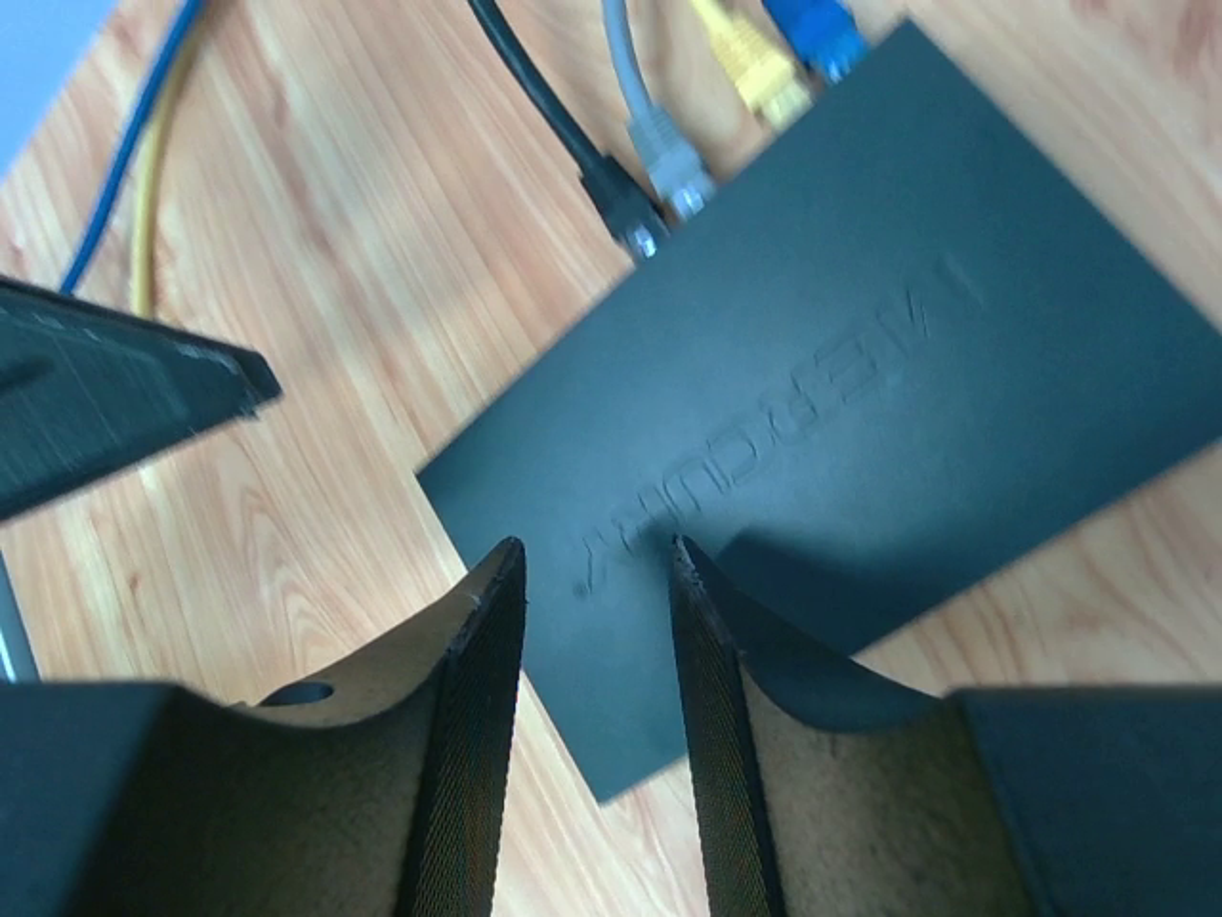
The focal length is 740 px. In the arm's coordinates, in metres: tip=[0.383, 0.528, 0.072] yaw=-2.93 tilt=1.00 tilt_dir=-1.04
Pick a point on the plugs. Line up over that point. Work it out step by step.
Plugs: pixel (669, 174)
Where the gripper would land: (645, 548)
Error right in the image ≈ 0.006 m
Error up in the image ≈ 0.089 m
Image right, in the arm's axes = (cos(yaw), sin(yaw)) = (cos(-2.93), sin(-2.93)) = (-0.978, -0.210)
Image up, in the arm's axes = (-sin(yaw), cos(yaw)) = (0.210, -0.978)
Move = error right × image right + error up × image up = 0.006 × (-0.978, -0.210) + 0.089 × (0.210, -0.978) = (0.013, -0.088) m
New position = tip + move = (0.383, 0.528) + (0.013, -0.088) = (0.396, 0.440) m
Distance to move = √(0.013² + (-0.088)²) = 0.089 m
Lined up already (within 0.02 m)? 0.089 ≥ 0.02, so no
